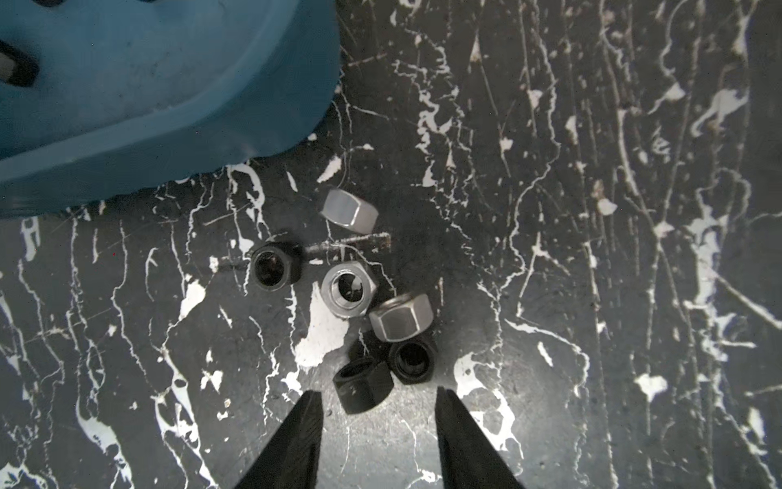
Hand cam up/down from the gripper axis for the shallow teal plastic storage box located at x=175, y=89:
up
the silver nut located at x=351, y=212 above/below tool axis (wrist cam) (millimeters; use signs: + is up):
50
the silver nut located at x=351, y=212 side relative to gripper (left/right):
left
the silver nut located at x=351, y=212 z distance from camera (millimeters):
110
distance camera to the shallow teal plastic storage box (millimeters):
144
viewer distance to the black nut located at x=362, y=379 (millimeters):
112
